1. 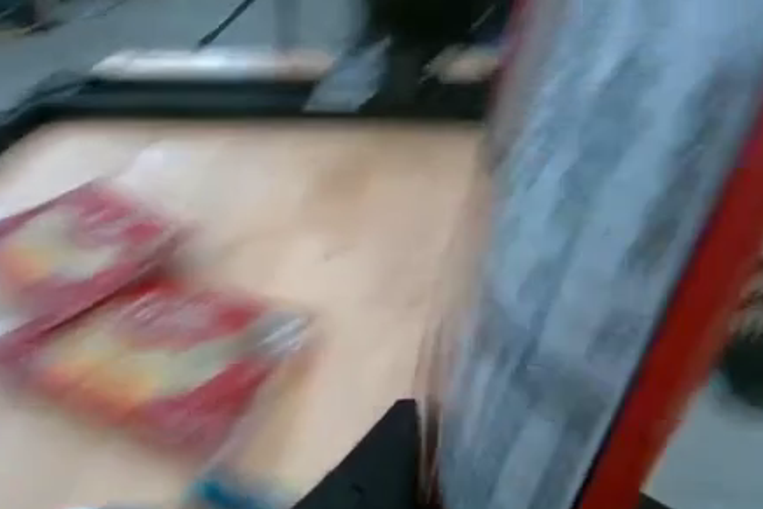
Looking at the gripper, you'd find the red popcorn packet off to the left in this shot.
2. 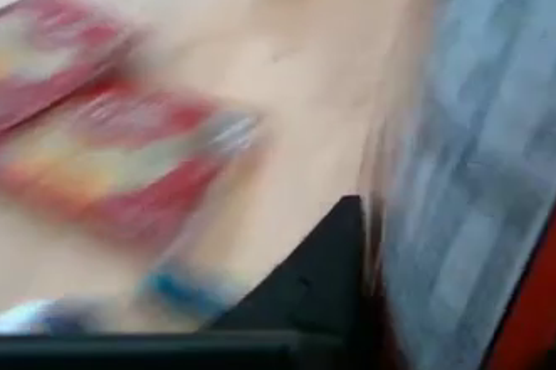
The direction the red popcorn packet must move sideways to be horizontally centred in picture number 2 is right.
